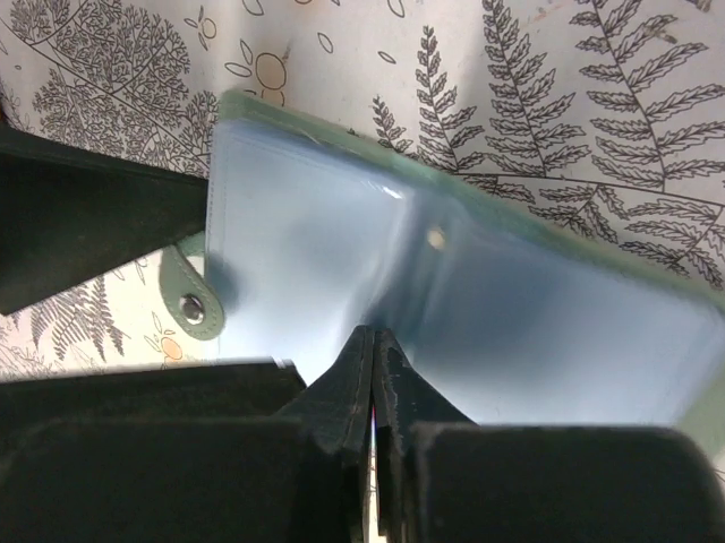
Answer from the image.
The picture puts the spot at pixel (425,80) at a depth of 119 millimeters.
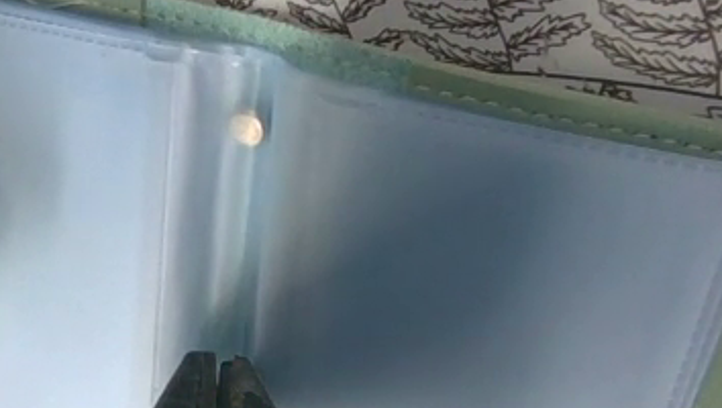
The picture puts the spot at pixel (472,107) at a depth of 122 millimeters.
